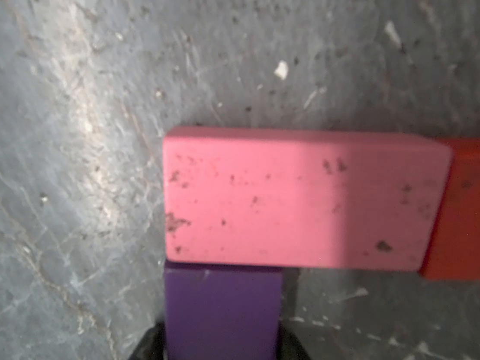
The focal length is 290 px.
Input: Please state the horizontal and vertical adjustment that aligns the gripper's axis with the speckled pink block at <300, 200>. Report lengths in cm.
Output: 1.7 centimeters right; 5.4 centimeters up
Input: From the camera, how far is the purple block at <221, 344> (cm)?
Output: 7.8 centimeters
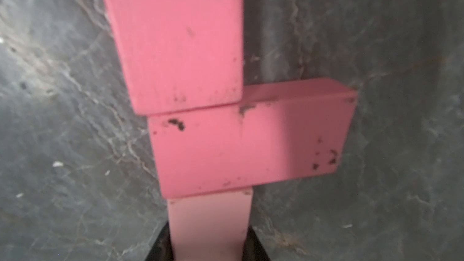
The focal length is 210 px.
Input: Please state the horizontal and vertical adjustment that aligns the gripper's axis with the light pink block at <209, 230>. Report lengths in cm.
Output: 0.1 centimeters left; 2.0 centimeters up
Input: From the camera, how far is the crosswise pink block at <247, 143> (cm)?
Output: 5.9 centimeters
